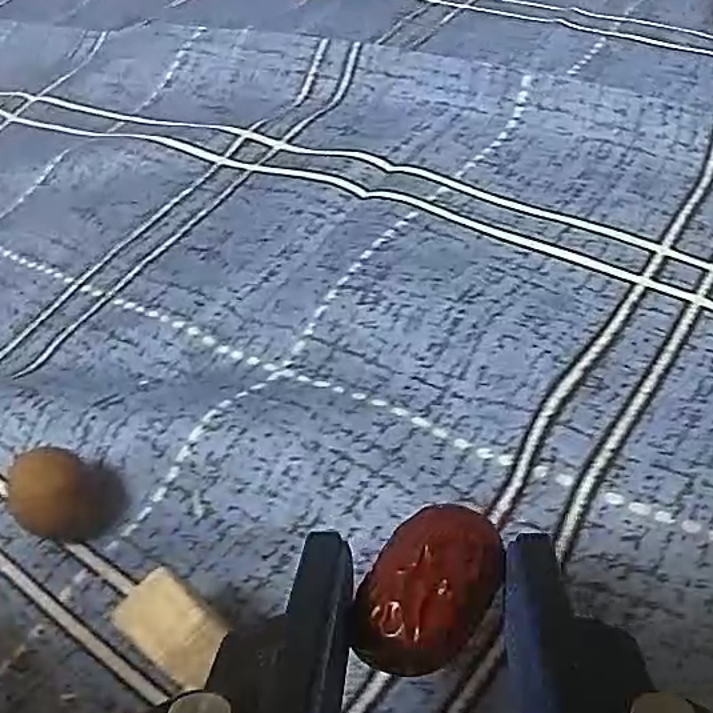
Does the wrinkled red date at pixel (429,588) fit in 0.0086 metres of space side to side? No
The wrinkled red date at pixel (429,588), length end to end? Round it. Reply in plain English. Taking its longest dimension, the wrinkled red date at pixel (429,588) measures about 0.03 metres.
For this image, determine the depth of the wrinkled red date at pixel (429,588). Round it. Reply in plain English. The wrinkled red date at pixel (429,588) appears at a camera distance of 0.12 metres.
